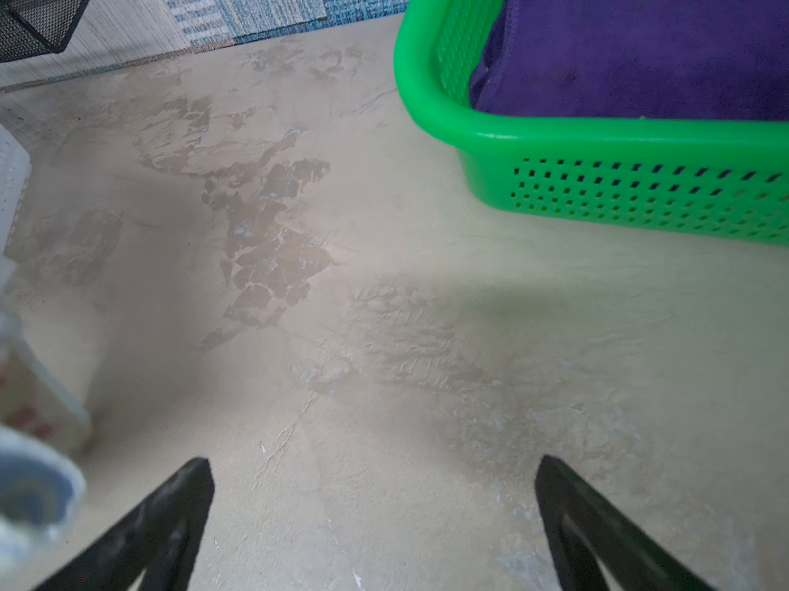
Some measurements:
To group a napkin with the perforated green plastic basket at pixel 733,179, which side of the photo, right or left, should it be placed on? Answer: right
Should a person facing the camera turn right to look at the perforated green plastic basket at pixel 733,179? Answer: no
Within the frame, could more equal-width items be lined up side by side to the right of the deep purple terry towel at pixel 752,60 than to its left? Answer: no
